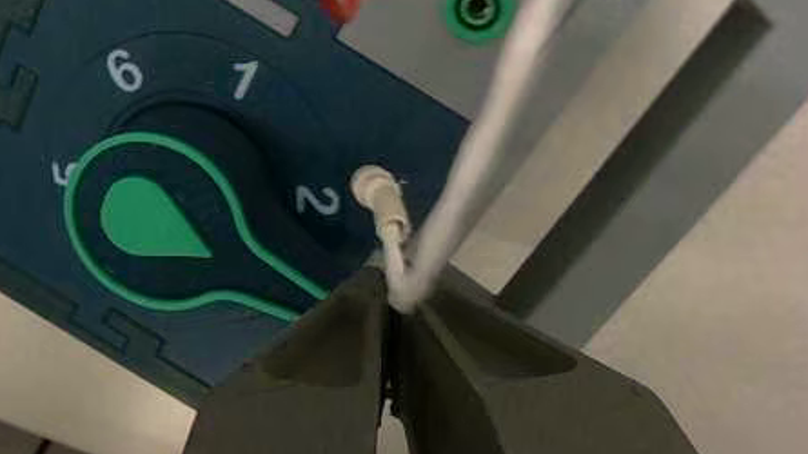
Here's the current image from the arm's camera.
Would the knob make it through a 8 centimeters-wide passage? (yes/no) Answer: Yes
